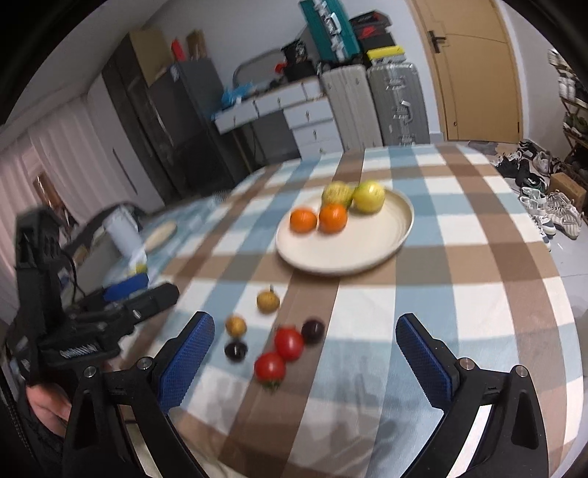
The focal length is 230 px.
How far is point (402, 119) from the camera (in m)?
1.400
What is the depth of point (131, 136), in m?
1.970
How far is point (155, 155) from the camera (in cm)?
212.1
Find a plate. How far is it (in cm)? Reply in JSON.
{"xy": [160, 236], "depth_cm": 84.0}
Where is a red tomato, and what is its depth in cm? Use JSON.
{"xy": [289, 342], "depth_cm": 20.4}
